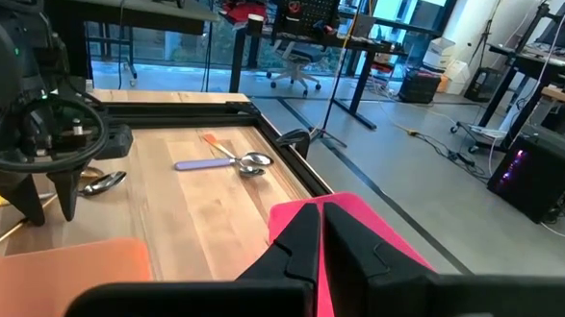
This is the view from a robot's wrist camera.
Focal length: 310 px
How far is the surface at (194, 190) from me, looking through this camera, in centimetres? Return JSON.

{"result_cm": 44.4}

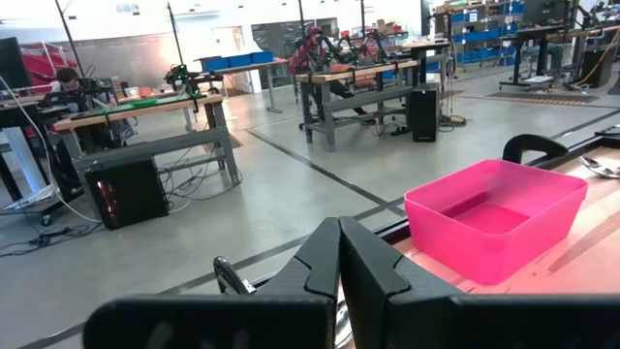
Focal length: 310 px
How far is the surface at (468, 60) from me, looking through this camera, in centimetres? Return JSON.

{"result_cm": 575.0}

